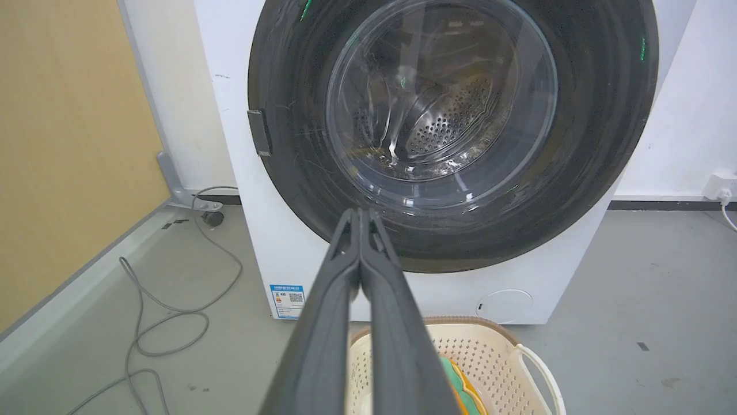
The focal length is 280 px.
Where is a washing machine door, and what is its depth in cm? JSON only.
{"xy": [587, 144], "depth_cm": 34.7}
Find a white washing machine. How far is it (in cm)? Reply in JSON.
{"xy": [258, 239], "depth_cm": 51.5}
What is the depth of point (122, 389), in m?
0.540
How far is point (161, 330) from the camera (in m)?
0.658
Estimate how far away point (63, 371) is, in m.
0.567
